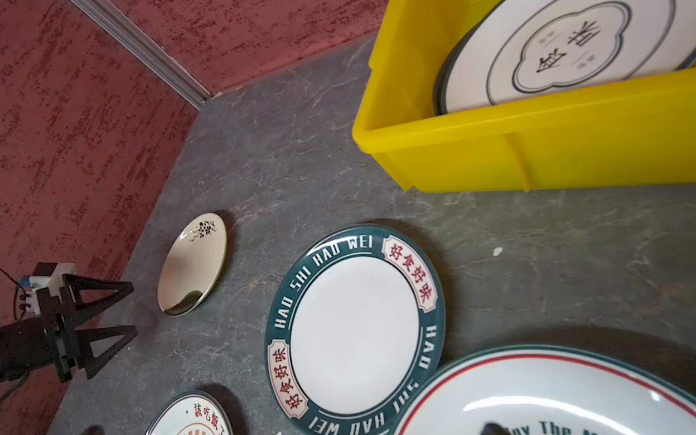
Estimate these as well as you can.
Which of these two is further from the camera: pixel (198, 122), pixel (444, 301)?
pixel (198, 122)

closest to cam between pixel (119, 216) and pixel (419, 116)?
pixel (419, 116)

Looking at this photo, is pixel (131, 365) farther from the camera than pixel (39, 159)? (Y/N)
N

